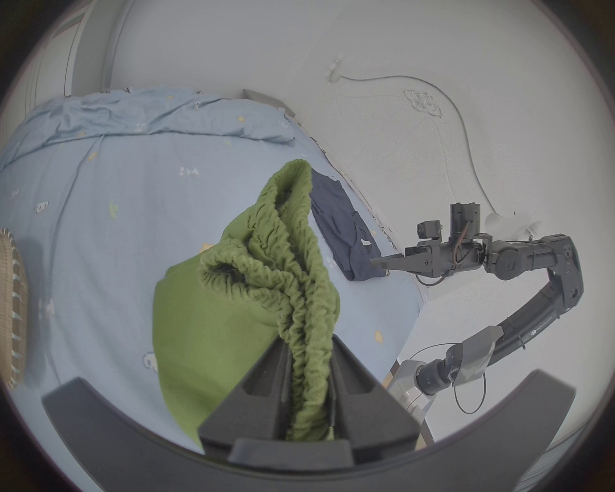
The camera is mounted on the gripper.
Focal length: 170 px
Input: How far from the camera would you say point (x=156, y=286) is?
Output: 20.1cm
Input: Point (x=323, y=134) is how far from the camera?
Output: 93.2cm
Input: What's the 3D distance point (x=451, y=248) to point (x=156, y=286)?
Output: 48.1cm
